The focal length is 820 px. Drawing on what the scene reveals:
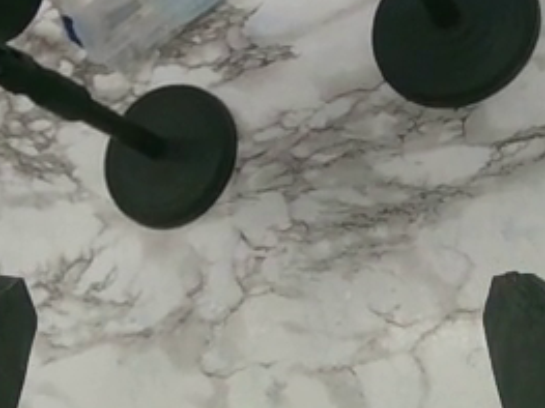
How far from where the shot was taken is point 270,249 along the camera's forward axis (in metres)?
0.555

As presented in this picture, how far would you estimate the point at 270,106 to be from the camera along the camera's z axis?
0.584 meters

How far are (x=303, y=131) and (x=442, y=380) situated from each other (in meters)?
0.194

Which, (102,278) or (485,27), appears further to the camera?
(102,278)

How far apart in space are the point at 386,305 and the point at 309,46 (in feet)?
0.644

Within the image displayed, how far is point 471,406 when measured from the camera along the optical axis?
0.468 meters

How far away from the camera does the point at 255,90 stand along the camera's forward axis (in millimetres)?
593

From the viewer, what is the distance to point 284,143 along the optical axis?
22.46 inches

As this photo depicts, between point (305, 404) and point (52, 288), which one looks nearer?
point (305, 404)

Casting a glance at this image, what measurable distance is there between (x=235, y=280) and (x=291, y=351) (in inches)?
2.57

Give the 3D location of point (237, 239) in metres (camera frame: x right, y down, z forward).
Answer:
(-0.024, 0.024, 0.569)

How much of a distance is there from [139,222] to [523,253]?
0.275 meters

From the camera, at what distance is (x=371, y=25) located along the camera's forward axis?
55.1cm

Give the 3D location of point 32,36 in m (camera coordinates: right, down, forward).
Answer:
(-0.212, -0.148, 0.719)

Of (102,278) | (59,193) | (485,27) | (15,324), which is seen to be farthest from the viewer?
(59,193)

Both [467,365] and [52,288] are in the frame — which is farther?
[52,288]

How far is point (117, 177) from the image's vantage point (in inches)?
24.14

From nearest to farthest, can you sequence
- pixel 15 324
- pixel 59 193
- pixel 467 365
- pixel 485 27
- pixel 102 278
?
pixel 15 324 < pixel 467 365 < pixel 485 27 < pixel 102 278 < pixel 59 193

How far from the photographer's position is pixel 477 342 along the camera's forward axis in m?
0.476

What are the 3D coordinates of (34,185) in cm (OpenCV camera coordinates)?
(-19.5, -1.5, 67.1)

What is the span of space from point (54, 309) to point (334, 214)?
238 millimetres

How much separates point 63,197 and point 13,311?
0.526 m

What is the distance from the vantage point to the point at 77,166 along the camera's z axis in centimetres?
65.5
